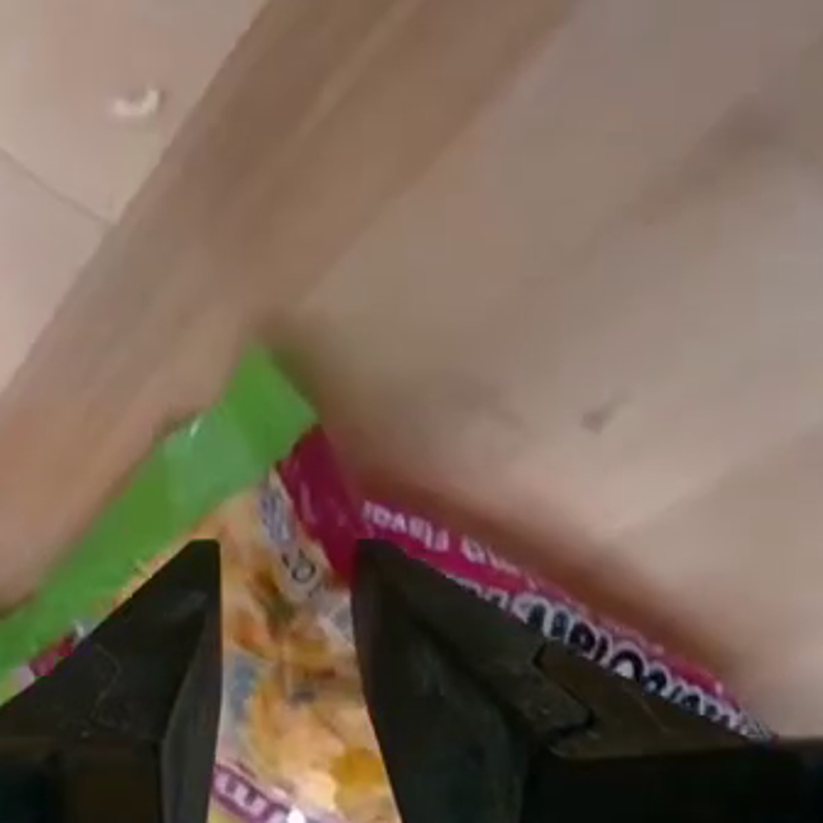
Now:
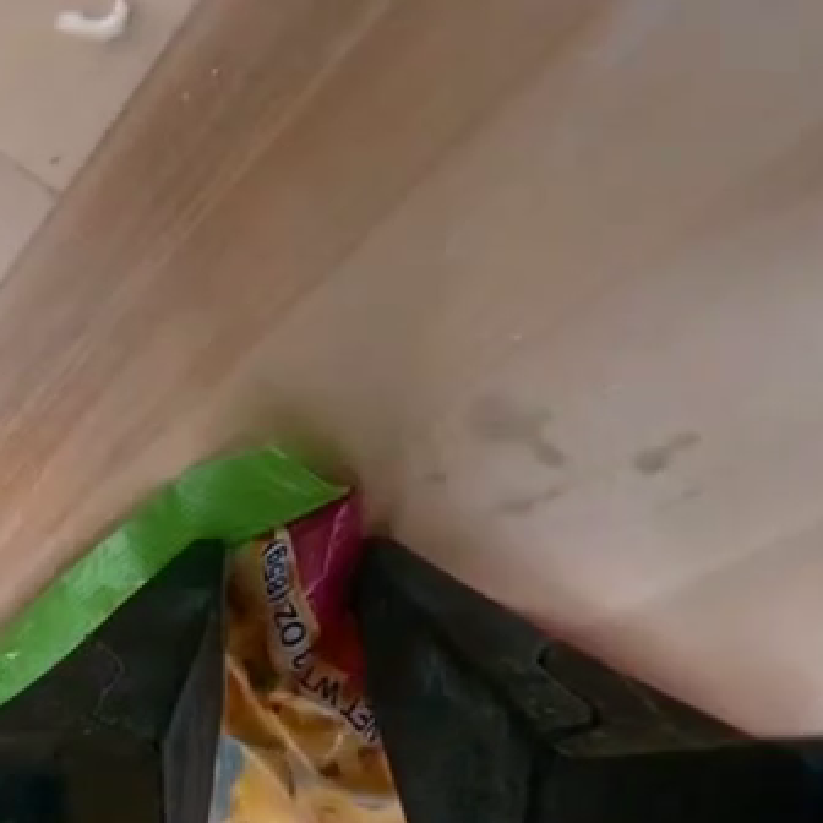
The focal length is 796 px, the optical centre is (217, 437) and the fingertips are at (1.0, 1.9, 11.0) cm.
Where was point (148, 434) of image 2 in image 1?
[189, 401]
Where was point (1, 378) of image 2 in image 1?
[72, 367]
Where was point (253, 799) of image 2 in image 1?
[265, 707]
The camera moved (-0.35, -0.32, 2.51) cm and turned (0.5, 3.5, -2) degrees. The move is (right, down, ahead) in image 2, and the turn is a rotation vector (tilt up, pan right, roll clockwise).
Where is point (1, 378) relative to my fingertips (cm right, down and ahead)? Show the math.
Same point in image 1: (72, 367)
Lens distortion: small
Corrected for the turn = (72, 367) rotated by (-0.5, -3.5, 2) degrees = (24, 367)
Disparity in x = 24 - 1 = 23 px
Pixels from centre = 24 - 217 = -193 px
Depth = (focal length × move right - pixels from centre × move ahead) / disparity = (796 × (-0.35) - (-193) × 2.51) / 23 = (-278.6 - (-484.43)) / 23 = 205.83 / 23 = 8.9 cm
Right of the camera = (x - centre x) × depth / focal length = (1 - 217) × 8.9 / 796 = -2.4 cm
Down from the camera = (y - centre y) × depth / focal length = (378 - 437) × 8.9 / 796 = -0.7 cm
From the fingertips = (right, down, depth) - fingertips = (-2.4, -0.7, 8.9) - (1.0, 1.9, 11.0) = (-3.4, -2.6, -2.1) cm
Between the fingers? no
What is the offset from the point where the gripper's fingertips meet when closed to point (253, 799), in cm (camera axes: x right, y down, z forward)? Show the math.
Same point in image 1: (265, 707)
Lens distortion: small
Corrected for the turn = (265, 707) rotated by (-0.5, -3.5, 2) degrees = (207, 715)
Disparity in y = 715 - 799 = -84 px
Pixels from centre = 715 - 437 = 278 px
Depth = (focal length × move down - pixels from centre × move ahead) / disparity = (796 × (-0.32) - 278 × 2.51) / (-84) = (-254.72 - 697.78) / (-84) = -952.5 / (-84) = 11.3 cm
Right of the camera = (x - centre x) × depth / focal length = (253 - 217) × 11.3 / 796 = 0.5 cm
Down from the camera = (y - centre y) × depth / focal length = (799 - 437) × 11.3 / 796 = 5.1 cm
From the fingertips = (right, down, depth) - fingertips = (0.5, 5.1, 11.3) - (1.0, 1.9, 11.0) = (-0.5, 3.2, 0.3) cm
Between the fingers? no
